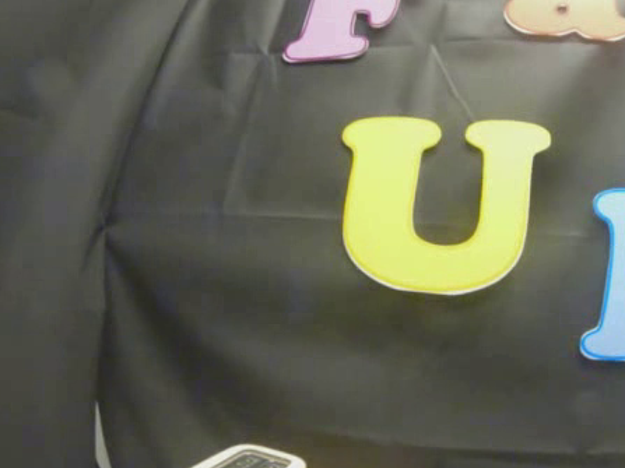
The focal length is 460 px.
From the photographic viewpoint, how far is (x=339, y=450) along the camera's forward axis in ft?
2.360

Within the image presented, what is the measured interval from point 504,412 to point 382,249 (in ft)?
1.221

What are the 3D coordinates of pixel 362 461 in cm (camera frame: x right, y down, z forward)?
(7.1, 45.8, 70.0)

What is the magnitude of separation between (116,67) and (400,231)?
0.748 m

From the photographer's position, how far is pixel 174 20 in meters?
1.008

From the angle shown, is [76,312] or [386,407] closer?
[386,407]

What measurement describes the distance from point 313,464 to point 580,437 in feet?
1.608

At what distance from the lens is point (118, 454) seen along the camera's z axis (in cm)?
86.3

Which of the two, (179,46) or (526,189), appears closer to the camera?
(526,189)

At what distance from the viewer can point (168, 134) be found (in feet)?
3.083

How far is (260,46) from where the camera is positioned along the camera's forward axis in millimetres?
935

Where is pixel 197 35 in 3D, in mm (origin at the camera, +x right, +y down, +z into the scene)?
(-315, -562, 1002)

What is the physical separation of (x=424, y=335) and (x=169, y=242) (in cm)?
54.1

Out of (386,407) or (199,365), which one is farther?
(199,365)

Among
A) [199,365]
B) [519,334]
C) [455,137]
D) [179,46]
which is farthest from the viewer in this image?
[179,46]

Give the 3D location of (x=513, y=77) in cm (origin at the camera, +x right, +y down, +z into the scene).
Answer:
(34.5, -34.0, 71.7)

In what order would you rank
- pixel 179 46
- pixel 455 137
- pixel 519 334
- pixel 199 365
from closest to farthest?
1. pixel 519 334
2. pixel 455 137
3. pixel 199 365
4. pixel 179 46

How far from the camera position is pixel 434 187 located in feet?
2.426

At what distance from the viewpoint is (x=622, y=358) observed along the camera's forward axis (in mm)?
560

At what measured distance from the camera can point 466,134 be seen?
72.6cm

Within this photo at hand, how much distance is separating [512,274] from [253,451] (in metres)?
0.521

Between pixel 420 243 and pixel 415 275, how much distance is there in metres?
0.061

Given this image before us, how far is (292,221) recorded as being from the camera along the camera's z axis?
81.1cm
